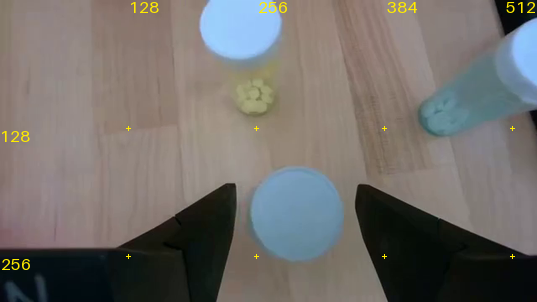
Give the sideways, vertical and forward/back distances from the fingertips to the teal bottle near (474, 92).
0.070 metres to the right, 0.042 metres up and 0.012 metres forward.
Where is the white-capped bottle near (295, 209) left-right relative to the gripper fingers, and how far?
Around 0.003 metres to the left.
